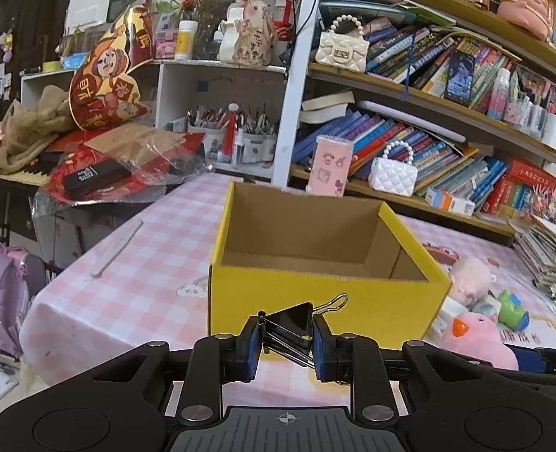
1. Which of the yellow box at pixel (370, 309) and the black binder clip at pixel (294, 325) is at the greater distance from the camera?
the yellow box
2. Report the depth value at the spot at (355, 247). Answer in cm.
approx. 52.3 cm
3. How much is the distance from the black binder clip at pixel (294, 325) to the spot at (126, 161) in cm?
approx. 68.7 cm
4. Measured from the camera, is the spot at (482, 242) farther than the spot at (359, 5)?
yes
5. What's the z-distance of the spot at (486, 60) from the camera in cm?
approx. 64.7 cm
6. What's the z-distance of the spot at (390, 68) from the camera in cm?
approx. 72.4 cm
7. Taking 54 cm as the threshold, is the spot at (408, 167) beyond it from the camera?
yes
